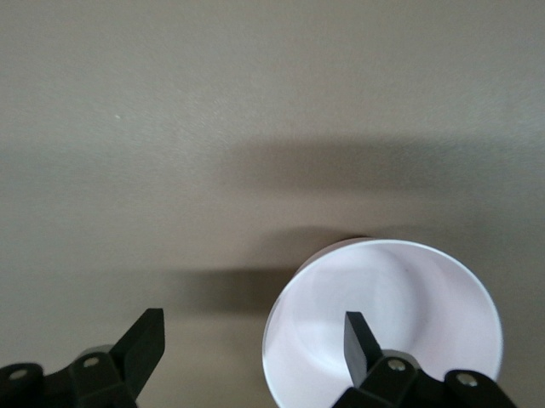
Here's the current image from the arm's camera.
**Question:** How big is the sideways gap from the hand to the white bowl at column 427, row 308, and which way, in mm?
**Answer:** right by 104 mm

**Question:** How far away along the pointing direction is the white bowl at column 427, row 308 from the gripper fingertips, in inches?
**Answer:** 1.5 in

